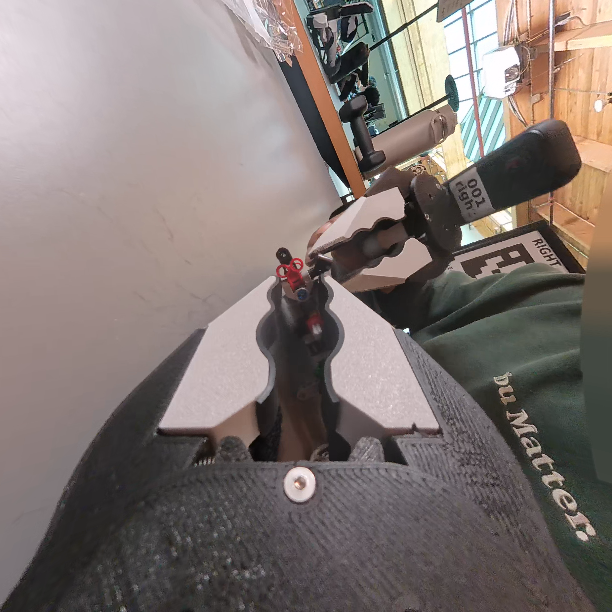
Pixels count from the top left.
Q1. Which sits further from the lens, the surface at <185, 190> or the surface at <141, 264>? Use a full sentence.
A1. Checking the surface at <141, 264> against the surface at <185, 190>, the farther from the camera turns out to be the surface at <185, 190>.

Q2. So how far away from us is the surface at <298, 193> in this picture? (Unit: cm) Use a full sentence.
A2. The surface at <298, 193> has a depth from the camera of 35.7 cm.

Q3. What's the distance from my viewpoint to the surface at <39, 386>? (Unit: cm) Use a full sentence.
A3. From the lens, the surface at <39, 386> is about 7.5 cm away.

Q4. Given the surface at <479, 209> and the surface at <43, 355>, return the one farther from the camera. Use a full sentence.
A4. For the surface at <479, 209> versus the surface at <43, 355>, the deeper object is the surface at <479, 209>.

